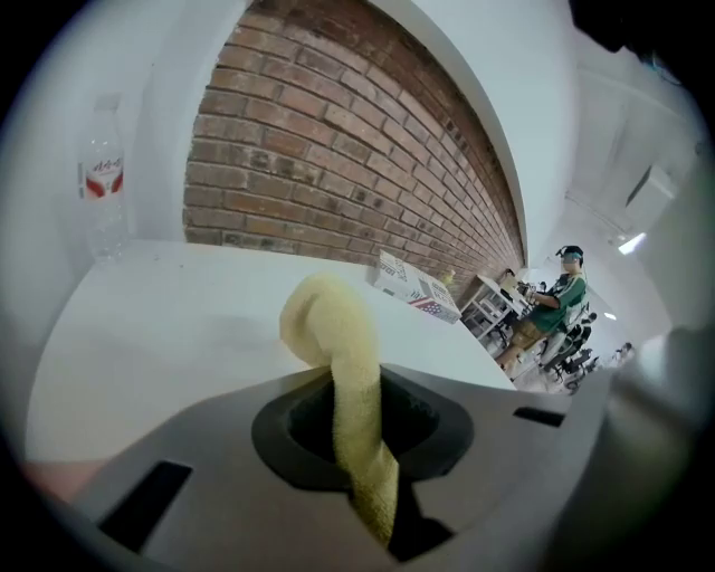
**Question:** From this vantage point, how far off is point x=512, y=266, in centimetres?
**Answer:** About 237 cm from the camera.

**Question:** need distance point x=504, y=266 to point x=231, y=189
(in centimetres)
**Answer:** Straight line: 308 cm.

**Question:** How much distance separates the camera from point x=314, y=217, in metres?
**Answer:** 0.51 m, roughly.

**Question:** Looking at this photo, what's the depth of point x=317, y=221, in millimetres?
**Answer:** Estimated at 523 mm.

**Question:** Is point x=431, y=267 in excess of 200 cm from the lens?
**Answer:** nope

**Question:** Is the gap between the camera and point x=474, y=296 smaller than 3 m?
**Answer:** yep

